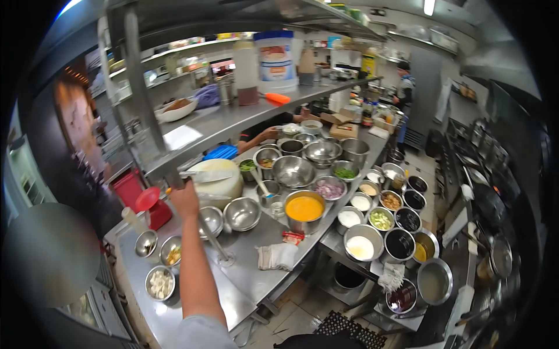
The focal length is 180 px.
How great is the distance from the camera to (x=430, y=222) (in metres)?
1.410

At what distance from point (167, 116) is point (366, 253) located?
94.5cm

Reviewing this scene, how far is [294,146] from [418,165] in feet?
7.796

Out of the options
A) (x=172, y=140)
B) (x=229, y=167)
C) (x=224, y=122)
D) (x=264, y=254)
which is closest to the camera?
(x=172, y=140)

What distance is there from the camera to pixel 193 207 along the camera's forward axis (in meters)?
0.398

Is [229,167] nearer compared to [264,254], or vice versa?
[264,254]

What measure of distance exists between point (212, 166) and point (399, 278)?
1.063 metres

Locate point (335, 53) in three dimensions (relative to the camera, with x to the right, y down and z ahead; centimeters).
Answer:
(47.6, -108.7, 118.6)

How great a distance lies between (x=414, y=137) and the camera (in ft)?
7.042

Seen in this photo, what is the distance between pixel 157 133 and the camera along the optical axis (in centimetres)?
31.0

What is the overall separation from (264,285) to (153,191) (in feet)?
2.245

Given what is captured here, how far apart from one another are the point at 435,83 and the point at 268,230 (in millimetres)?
3481

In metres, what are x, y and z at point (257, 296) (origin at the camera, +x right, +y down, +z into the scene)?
(-0.079, 0.416, 0.550)

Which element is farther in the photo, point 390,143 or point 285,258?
point 390,143

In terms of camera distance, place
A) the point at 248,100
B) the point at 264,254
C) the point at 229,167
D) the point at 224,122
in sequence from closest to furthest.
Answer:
the point at 248,100 < the point at 224,122 < the point at 264,254 < the point at 229,167

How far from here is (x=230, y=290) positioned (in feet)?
1.842

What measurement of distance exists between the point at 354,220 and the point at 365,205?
4.43 inches

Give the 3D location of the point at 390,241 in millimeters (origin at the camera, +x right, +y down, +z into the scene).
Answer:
(461, 252, 614)

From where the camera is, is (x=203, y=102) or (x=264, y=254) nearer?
(x=203, y=102)

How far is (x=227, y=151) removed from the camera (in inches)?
79.33

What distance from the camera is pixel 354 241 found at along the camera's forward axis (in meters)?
0.787

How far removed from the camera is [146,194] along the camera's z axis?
2.341 ft

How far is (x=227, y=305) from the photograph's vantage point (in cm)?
50.8
